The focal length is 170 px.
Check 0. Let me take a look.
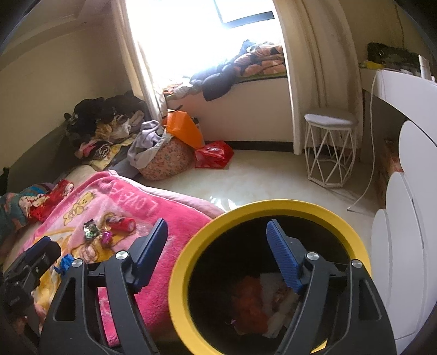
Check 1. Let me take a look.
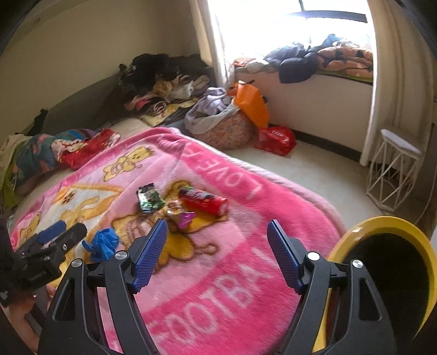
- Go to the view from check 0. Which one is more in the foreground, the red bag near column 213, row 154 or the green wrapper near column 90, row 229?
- the green wrapper
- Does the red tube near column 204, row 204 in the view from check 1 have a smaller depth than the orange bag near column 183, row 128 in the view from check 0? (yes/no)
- yes
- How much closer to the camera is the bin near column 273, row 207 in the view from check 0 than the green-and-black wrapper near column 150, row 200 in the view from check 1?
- 5.9 cm
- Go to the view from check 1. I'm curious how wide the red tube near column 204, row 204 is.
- 3.2 cm
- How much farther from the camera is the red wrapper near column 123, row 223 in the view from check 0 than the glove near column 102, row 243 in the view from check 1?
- 12.4 cm
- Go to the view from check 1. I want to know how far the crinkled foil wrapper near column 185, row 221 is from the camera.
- 24.3 cm
